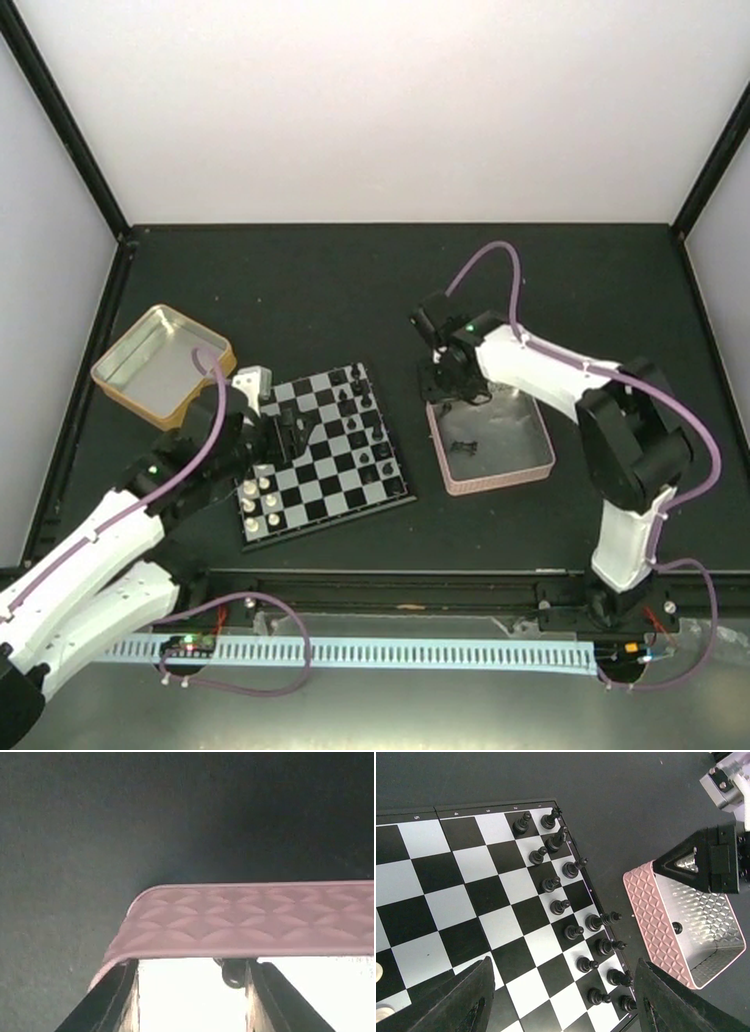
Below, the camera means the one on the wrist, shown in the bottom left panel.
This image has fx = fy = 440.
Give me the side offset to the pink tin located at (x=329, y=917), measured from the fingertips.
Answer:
right 3.2 centimetres
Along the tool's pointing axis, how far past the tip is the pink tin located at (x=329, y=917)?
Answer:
1.2 centimetres
